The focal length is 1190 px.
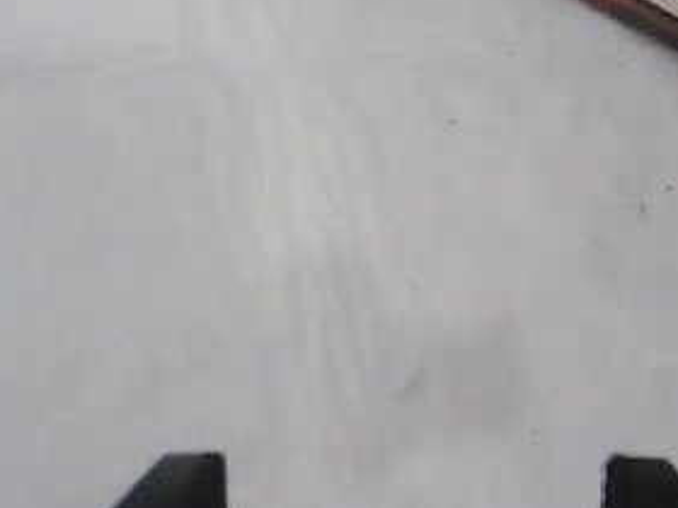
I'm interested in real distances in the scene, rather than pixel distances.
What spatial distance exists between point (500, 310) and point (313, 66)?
0.307 ft

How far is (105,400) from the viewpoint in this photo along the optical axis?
31.9cm

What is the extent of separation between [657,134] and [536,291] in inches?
2.84

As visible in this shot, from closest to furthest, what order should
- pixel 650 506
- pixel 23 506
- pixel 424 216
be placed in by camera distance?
pixel 650 506 → pixel 23 506 → pixel 424 216

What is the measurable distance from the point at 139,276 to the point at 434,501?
10.2 centimetres

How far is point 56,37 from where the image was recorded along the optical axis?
1.146 ft

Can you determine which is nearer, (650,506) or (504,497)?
(650,506)

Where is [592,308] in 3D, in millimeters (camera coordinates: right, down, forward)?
(76, 16, 357)

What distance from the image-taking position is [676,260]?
0.37 m

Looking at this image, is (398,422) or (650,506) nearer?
(650,506)

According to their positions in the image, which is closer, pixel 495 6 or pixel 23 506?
pixel 23 506

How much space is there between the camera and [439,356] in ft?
1.12

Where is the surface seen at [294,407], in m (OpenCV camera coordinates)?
(-0.012, 0.042, 0.328)

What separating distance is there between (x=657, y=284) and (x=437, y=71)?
95 mm

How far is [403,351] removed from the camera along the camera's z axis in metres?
0.34

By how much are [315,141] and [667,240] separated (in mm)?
115

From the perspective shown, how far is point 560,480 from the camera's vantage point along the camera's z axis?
337 mm

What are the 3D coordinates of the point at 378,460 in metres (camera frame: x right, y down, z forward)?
(0.011, 0.057, 0.328)

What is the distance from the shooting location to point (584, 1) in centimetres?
39.3

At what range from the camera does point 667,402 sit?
352 mm

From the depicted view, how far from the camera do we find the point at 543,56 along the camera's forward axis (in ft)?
1.25

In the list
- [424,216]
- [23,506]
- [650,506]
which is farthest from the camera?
[424,216]

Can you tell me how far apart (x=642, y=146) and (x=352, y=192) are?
0.10m
